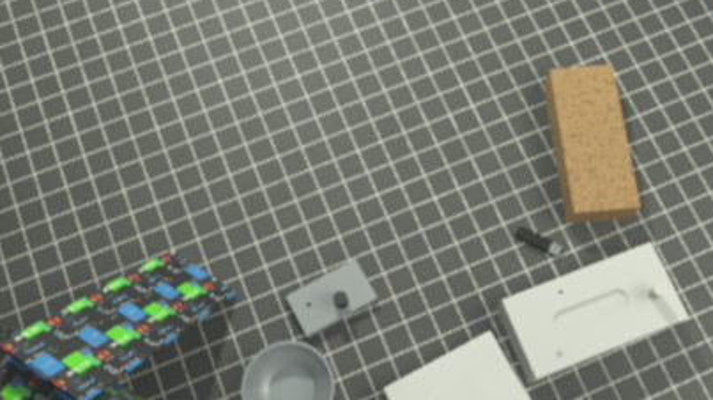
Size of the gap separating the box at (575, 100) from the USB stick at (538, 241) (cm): 2.9 centimetres
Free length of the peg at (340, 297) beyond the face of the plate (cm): 2.1 centimetres
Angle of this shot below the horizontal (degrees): 71°
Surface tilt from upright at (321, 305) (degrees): 89°
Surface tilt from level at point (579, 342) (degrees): 0°
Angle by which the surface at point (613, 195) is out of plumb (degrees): 90°
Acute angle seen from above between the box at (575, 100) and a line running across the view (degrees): 86°
